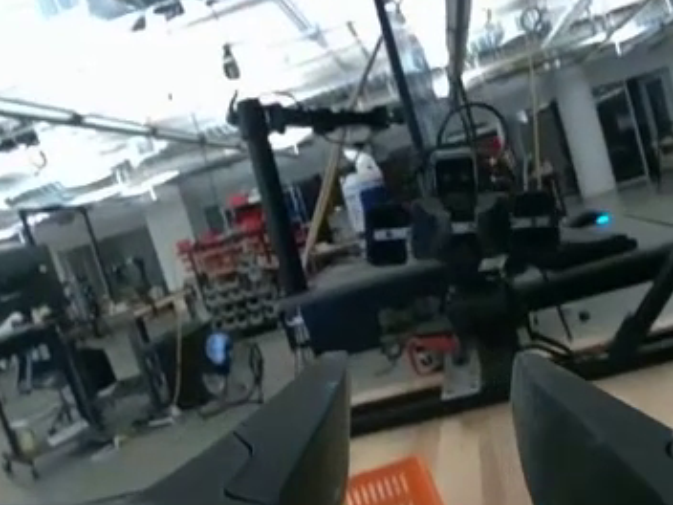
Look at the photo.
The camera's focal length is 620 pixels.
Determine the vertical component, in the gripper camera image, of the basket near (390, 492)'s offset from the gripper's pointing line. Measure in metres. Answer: Down by 0.295 m.
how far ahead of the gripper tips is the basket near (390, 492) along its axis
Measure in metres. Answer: 0.327 m.
